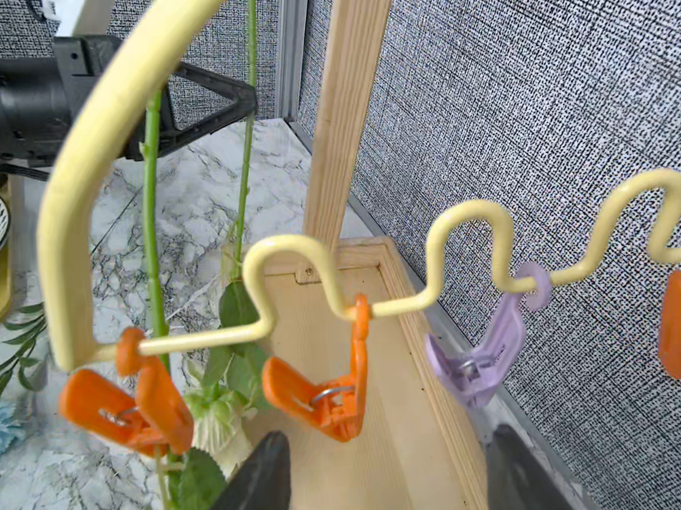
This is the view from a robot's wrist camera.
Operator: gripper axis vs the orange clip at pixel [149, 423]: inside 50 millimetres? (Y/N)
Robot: N
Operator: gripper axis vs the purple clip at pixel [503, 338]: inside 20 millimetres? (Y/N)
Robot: N
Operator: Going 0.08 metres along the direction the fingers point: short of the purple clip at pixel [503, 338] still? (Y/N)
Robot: N
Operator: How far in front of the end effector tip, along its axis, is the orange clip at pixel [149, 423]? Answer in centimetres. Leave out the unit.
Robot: 2.6
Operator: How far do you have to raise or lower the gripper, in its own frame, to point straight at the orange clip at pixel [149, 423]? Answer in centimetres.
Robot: 2.2 down
